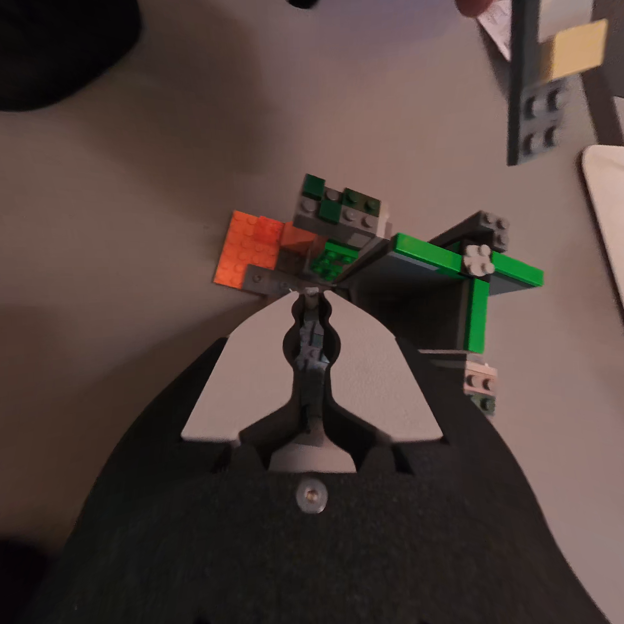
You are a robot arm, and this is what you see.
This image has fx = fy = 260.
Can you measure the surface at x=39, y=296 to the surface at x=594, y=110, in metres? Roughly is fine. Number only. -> 0.52
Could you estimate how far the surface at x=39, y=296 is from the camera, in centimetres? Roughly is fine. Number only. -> 13
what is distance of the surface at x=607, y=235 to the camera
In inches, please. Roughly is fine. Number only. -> 10
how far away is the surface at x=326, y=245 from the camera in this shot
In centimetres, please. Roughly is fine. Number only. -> 12
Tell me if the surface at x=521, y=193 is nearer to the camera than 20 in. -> Yes.
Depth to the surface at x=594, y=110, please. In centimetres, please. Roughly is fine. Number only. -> 29
